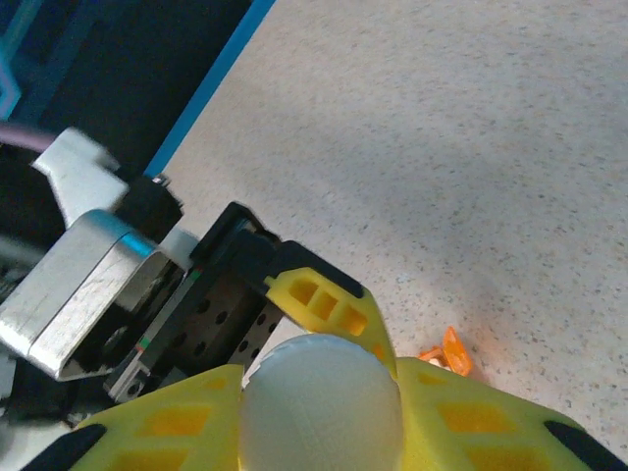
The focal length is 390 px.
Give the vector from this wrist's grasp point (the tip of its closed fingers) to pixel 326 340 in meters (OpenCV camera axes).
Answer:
(0.001, -0.012, -0.009)

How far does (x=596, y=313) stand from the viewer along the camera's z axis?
24.5 cm

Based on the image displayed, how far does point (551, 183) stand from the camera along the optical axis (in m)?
0.284

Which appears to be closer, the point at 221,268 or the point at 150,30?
the point at 221,268

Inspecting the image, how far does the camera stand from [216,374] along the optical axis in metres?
0.083

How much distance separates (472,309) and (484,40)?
0.249 metres

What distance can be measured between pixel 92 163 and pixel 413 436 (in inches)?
4.56

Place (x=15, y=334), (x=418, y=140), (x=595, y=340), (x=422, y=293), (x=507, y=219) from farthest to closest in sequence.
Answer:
1. (x=418, y=140)
2. (x=422, y=293)
3. (x=507, y=219)
4. (x=595, y=340)
5. (x=15, y=334)

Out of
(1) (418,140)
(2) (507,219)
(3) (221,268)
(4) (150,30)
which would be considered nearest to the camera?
(3) (221,268)

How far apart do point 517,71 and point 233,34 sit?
1.609ft

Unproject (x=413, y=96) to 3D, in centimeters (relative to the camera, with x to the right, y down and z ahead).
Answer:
(9.8, -14.3, 38.2)

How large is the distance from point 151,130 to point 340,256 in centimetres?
47.6

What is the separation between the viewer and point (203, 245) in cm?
17.0

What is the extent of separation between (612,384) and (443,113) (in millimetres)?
249

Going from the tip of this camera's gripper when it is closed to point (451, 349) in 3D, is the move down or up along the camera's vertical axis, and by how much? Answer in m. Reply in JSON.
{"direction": "down", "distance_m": 0.038}

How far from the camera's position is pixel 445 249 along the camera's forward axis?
1.039 feet

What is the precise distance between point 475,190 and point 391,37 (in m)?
0.219

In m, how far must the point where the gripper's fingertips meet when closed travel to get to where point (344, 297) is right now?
0.062

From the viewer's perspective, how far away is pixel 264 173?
482 millimetres

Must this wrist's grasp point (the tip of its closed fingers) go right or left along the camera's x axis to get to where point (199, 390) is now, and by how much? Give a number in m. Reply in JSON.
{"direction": "left", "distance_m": 0.024}

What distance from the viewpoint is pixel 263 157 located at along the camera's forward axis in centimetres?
49.2

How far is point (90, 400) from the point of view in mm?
456

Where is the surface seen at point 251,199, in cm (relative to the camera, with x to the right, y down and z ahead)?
(-8.0, -5.0, 48.0)

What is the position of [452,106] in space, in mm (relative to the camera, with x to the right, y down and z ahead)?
(127, -123, 352)

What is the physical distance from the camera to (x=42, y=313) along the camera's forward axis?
0.313 feet

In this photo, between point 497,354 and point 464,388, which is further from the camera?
point 497,354

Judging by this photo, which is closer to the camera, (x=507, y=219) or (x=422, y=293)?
(x=507, y=219)
